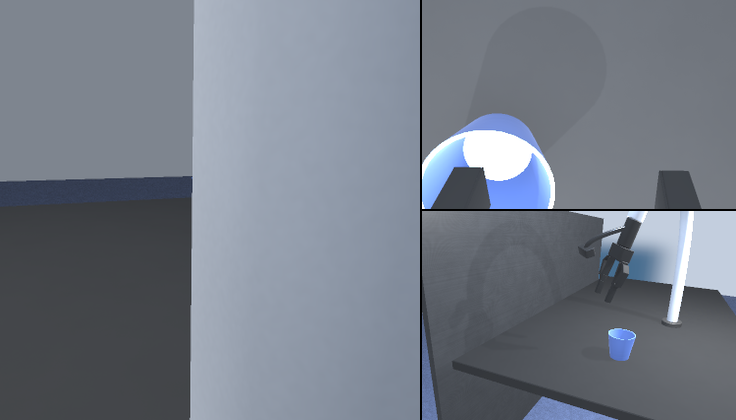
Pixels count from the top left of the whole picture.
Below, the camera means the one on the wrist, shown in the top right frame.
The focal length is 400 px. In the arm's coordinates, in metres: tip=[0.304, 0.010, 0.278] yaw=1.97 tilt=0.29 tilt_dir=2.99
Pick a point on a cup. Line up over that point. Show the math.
Cup: pixel (505, 176)
Going straight down, the gripper lands at: (551, 77)
Gap right in the picture ≈ -0.042 m
Gap up in the picture ≈ -0.084 m
Picture right, in the arm's axes = (cos(yaw), sin(yaw)) = (cos(1.97), sin(1.97)) = (-0.389, 0.921)
Picture up, in the arm's axes = (-sin(yaw), cos(yaw)) = (-0.921, -0.389)
Move = gap right · picture right + gap up · picture up = -0.042 · (-0.389, 0.921) + (-0.084) · (-0.921, -0.389) = (0.094, -0.006) m
New position = tip + move = (0.304, 0.010) + (0.094, -0.006) = (0.398, 0.004) m
Distance to move = √(0.094² + (-0.006)²) = 0.094 m
Lined up before moving (within 0.02 m)? 0.094 ≥ 0.02, so no
